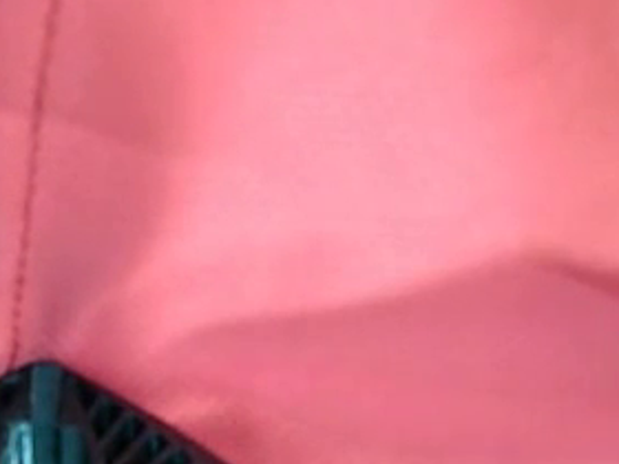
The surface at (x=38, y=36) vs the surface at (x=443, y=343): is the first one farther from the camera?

Nope.

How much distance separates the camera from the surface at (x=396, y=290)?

About 142 millimeters.

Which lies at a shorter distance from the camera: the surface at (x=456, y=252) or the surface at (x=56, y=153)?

The surface at (x=56, y=153).

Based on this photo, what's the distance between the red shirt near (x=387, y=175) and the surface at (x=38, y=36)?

About 49 millimeters.

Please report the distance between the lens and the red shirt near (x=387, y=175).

About 134 millimeters.

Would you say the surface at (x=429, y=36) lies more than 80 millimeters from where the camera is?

Yep.

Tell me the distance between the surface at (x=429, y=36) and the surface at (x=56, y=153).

About 49 millimeters.

